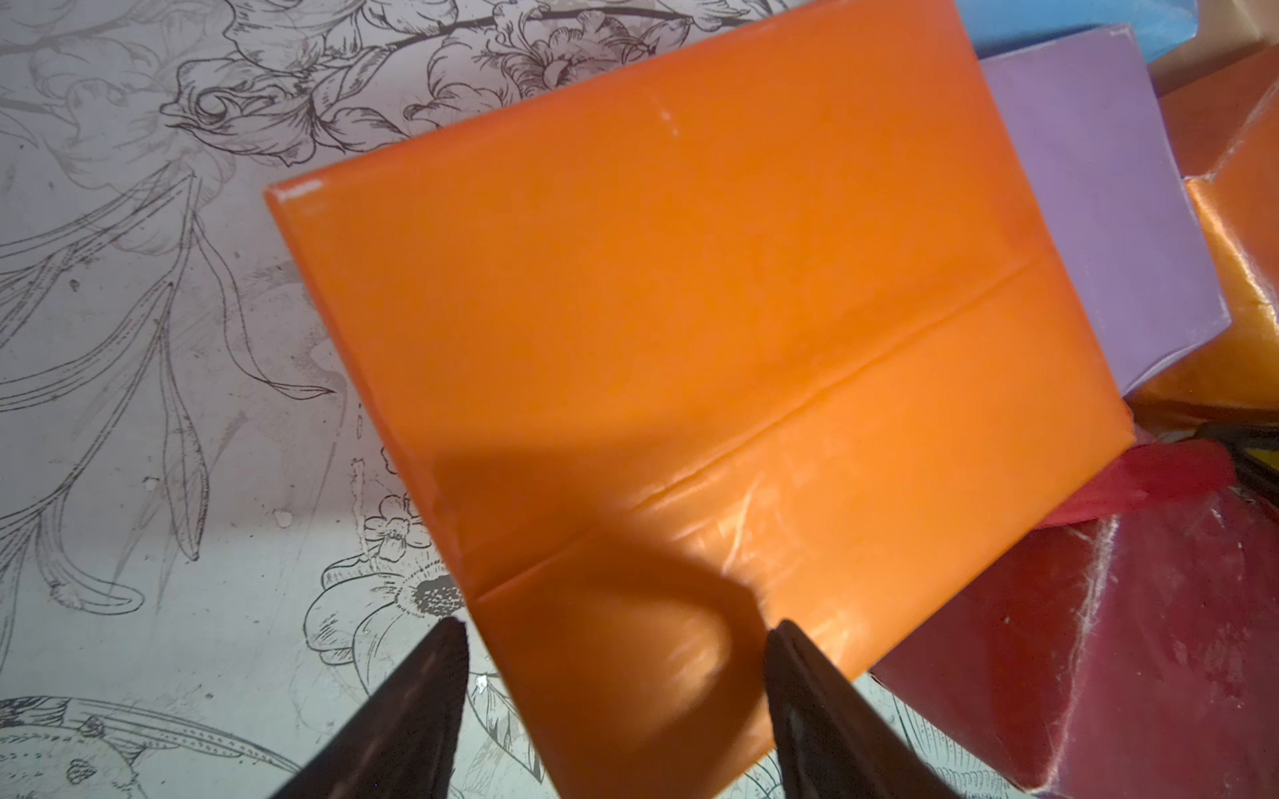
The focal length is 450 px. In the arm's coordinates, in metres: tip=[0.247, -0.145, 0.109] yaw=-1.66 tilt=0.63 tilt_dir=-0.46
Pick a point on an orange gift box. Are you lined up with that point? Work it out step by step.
Orange gift box: at (699, 306)
Where the gripper would land if it went straight down: (617, 645)
Gap right in the picture ≈ 0.015 m
Gap up in the picture ≈ 0.068 m
Picture right, in the arm's axes = (cos(yaw), sin(yaw)) = (cos(-1.66), sin(-1.66)) = (-0.089, -0.996)
Picture up, in the arm's axes = (-sin(yaw), cos(yaw)) = (0.996, -0.089)
Move = gap right × picture right + gap up × picture up = 0.015 × (-0.089, -0.996) + 0.068 × (0.996, -0.089) = (0.066, -0.021) m
Goal = tip + move = (0.247, -0.145) + (0.066, -0.021) = (0.313, -0.166) m
Length of the move = √(0.066² + (-0.021)²) = 0.069 m
Lined up (within 0.02 m)? 0.069 ≥ 0.02, so no
